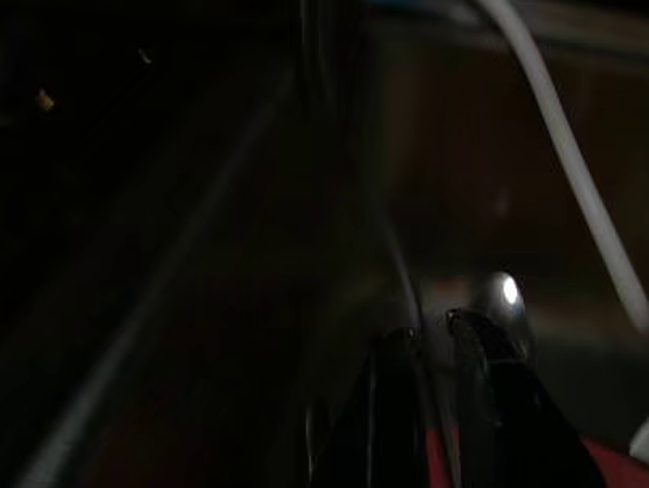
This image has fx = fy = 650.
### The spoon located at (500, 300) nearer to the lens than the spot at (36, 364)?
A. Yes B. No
B

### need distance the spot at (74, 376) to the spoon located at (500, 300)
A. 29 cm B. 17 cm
A

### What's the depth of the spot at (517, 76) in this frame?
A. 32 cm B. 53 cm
A

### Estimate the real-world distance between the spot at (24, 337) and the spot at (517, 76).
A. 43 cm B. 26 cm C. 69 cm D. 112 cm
B

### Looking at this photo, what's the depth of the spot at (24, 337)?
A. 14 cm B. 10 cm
A

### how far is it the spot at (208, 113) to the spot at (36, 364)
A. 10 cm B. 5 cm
A

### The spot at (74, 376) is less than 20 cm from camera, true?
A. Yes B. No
A

